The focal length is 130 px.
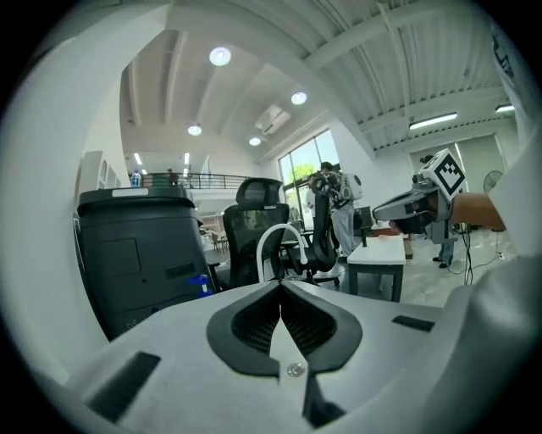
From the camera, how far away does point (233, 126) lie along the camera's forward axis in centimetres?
496.4

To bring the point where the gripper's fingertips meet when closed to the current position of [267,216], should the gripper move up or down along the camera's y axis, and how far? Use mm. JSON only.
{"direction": "up", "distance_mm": 59}

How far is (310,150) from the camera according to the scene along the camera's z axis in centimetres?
512.5

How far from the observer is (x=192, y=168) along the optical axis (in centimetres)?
515.8

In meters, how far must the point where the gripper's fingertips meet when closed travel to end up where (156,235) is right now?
0.519

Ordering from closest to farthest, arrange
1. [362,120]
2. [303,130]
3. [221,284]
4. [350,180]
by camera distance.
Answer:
[221,284]
[350,180]
[362,120]
[303,130]

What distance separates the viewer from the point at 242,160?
21.560 ft

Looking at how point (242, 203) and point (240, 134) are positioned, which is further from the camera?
point (240, 134)

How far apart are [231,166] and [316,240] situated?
21.252ft

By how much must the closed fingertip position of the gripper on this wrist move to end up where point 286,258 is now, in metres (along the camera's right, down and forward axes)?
(0.104, 0.330, 1.035)

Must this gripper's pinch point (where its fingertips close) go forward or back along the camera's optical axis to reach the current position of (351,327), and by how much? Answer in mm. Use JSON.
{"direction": "back", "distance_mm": 65}

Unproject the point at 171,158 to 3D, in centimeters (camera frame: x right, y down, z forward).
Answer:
(-447.2, -254.4, 440.7)

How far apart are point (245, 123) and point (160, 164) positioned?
13.432 feet

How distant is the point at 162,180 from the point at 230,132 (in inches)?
149.54

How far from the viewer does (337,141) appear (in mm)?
4095

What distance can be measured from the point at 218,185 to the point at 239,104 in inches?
144.14

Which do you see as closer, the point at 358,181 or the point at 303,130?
the point at 358,181

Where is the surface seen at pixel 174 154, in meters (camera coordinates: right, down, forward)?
(-4.371, -2.735, 4.417)

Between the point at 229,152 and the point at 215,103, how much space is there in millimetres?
2590

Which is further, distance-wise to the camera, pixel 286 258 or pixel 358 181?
pixel 358 181

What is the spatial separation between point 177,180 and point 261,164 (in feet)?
14.844

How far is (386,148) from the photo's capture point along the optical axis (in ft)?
9.847

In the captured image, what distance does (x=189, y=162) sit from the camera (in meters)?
4.963

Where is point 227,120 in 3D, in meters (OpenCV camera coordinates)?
(-2.036, -4.188, 4.600)

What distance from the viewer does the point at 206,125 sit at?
15.163 ft

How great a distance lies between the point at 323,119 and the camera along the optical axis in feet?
14.060

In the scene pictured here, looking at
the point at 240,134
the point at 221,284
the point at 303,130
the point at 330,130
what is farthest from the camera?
the point at 240,134
